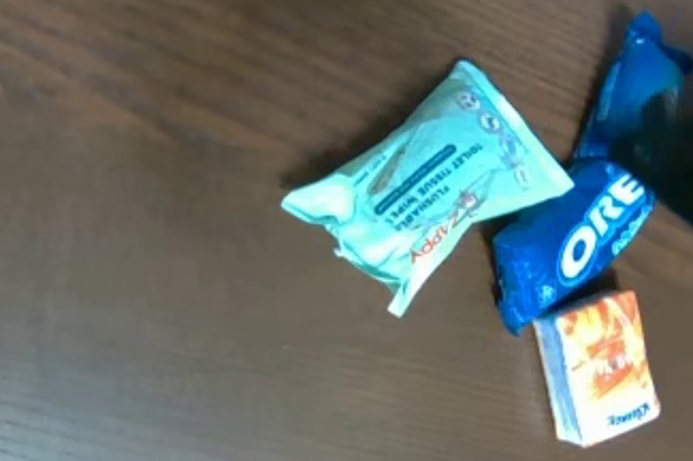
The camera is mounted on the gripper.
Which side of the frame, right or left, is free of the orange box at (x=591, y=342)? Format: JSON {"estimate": "left"}
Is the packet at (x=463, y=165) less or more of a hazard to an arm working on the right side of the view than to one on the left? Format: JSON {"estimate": "more"}
